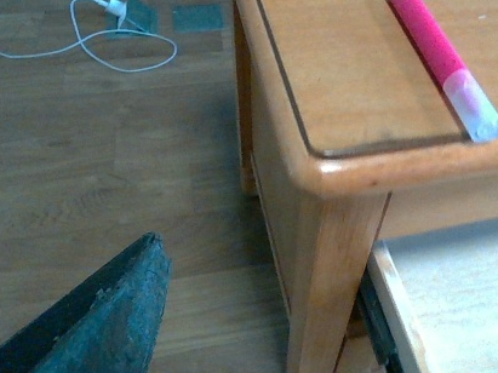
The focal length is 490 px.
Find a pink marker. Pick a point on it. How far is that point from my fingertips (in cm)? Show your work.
Where the fingertips would meet: at (362, 245), depth: about 10.2 cm
Pink marker: at (476, 113), depth: about 22.6 cm
Forward = object depth - fingertip depth = 22.6 - 10.2 = 12.4 cm
Right of the fingertips: about 6.6 cm
Down from the fingertips: about -3.9 cm
Distance = sqrt(forward^2 + right^2 + down^2) = sqrt(12.4^2 + 6.6^2 + (-3.9)^2) = 14.6 cm
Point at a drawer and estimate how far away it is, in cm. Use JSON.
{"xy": [476, 302], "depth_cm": 39.2}
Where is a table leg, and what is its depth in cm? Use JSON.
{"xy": [339, 228], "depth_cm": 27.1}
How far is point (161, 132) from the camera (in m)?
0.934
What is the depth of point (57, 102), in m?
0.967
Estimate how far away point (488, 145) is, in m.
0.234
